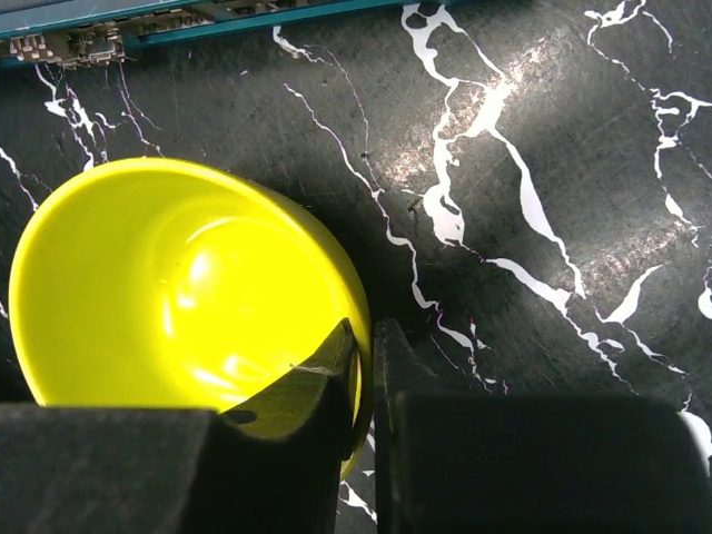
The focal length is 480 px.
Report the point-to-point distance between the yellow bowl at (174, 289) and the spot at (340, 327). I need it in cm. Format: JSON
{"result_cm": 8.0}
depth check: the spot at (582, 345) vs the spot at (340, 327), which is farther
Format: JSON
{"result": "spot at (582, 345)"}
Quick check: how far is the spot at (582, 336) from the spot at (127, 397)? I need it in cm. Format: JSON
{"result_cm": 15.6}
